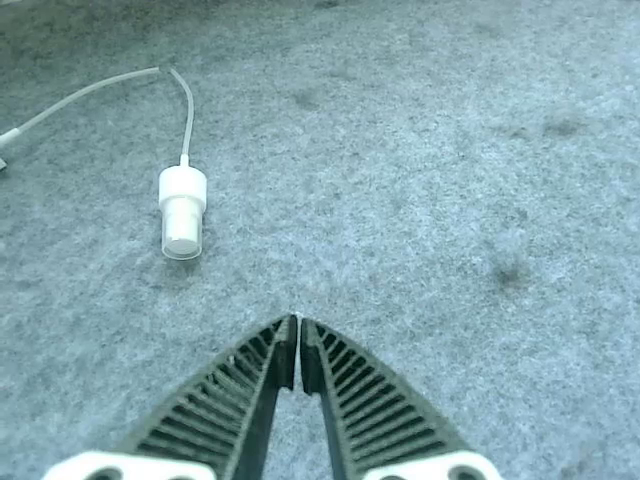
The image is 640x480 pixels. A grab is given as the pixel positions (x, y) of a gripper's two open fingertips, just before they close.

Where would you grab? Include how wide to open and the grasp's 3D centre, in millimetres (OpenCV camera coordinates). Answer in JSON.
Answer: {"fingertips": [[140, 223], [230, 217]], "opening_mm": 43, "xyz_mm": [-70, -10, 217]}

